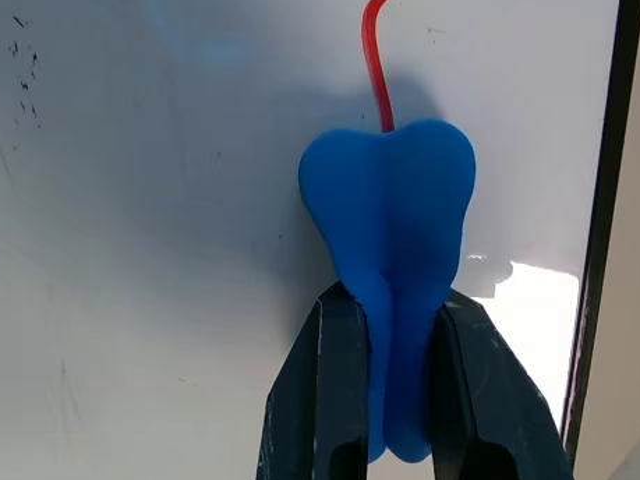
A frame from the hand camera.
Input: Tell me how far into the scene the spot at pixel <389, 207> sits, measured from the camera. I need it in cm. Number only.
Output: 10.5
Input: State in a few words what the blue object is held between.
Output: Two dark gripper jaws
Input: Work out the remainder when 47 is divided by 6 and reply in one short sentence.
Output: The remainder is 5.
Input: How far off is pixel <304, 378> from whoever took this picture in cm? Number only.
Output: 9.0
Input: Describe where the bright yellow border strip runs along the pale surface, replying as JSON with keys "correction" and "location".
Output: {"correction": "the border strip is black, not yellow", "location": "along the right side of the pale surface"}
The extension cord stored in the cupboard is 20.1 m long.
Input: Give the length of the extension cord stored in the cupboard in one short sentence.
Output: The extension cord is 20.1 m long.
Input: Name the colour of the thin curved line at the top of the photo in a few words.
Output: Red
